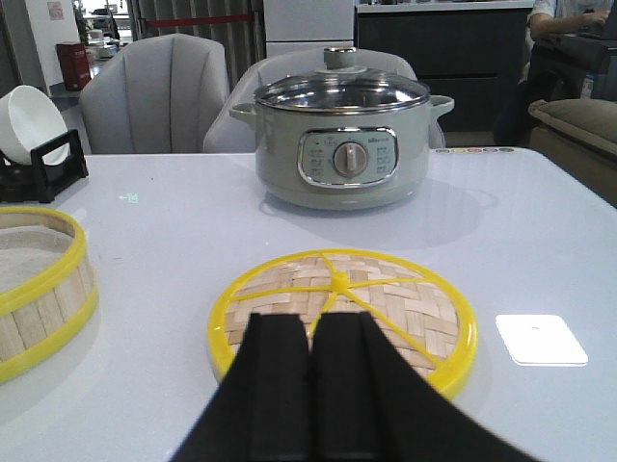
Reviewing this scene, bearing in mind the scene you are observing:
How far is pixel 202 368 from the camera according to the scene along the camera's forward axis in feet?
1.219

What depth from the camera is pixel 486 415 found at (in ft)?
1.061

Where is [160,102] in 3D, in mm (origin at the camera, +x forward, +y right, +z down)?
(1515, -459, -373)

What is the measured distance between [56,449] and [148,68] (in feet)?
4.528

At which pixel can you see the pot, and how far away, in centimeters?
[344,144], 55.4 centimeters

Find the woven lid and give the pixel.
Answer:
(344, 306)

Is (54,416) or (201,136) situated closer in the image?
(54,416)

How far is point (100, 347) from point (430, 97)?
20.87 inches

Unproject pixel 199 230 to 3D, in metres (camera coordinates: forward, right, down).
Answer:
(0.595, -0.133, 0.013)

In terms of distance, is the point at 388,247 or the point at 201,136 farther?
the point at 201,136

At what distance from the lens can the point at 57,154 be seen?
725 mm

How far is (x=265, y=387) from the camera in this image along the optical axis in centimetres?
8.8

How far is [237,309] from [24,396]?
166 mm

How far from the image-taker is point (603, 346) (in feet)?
1.251

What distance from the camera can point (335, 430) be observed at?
0.259 ft

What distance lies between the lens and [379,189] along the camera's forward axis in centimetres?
58.5

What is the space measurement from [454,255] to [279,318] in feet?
1.445

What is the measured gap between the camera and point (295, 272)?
0.433 m

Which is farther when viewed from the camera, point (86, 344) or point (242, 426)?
point (86, 344)
